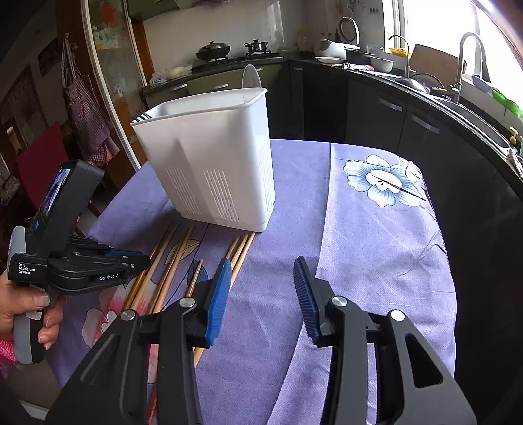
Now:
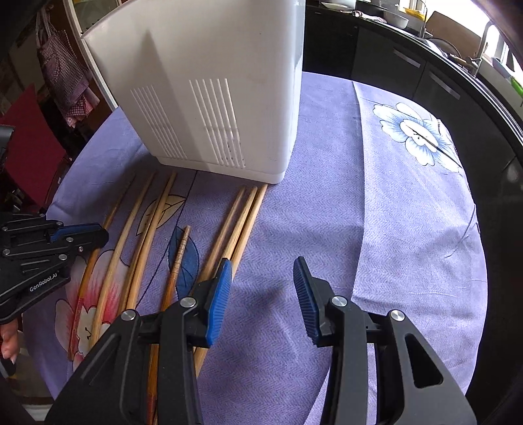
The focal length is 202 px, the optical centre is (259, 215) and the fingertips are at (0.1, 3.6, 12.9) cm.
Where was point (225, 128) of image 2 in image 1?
[225, 198]
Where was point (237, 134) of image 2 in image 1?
[232, 201]
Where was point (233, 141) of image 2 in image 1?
[230, 205]
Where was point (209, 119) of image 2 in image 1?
[215, 192]
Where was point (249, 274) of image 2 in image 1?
[240, 289]
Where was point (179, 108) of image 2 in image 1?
[198, 184]
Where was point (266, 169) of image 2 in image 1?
[252, 222]
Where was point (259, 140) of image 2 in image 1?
[246, 205]
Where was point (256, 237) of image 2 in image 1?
[245, 266]
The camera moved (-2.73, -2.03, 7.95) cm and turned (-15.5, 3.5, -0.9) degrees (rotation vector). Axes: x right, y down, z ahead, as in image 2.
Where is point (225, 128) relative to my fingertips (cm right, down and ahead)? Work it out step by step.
In image 1: (225, 198)
Lens distortion: too large to triangulate
Depth ≈ 11.9 cm
Right of the camera ≈ -2.2 cm
Down from the camera ≈ -5.5 cm
From the fingertips = (right, down, depth) - fingertips = (-2.2, -5.5, 11.9) - (0.1, 3.6, 12.9) = (-2.3, -9.1, -1.0) cm
Between the fingers? no
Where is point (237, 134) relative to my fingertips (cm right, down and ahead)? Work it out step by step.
In image 1: (232, 201)
Lens distortion: small
Corrected for the turn = (232, 201) rotated by (15.5, -3.5, 0.9) degrees = (218, 143)
Parallax in x = 218 - 237 = -19 px
Pixels from centre = 218 - 259 = -41 px
Depth = (focal length · move right - pixels from centre · move ahead) / parallax = (202 · (-2.73) - (-41) · 7.95) / (-19) = (-551.46 - (-325.95)) / (-19) = -225.51 / (-19) = 11.9 cm
Right of the camera ≈ -1.4 cm
Down from the camera ≈ -5.0 cm
From the fingertips = (right, down, depth) - fingertips = (-1.4, -5.0, 11.9) - (0.1, 3.6, 12.9) = (-1.5, -8.6, -1.0) cm
Between the fingers? no
